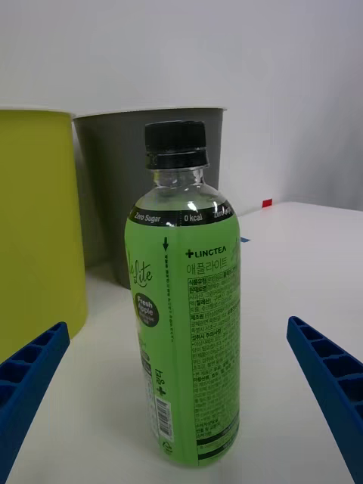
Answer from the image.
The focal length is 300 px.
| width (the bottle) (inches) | 2 |
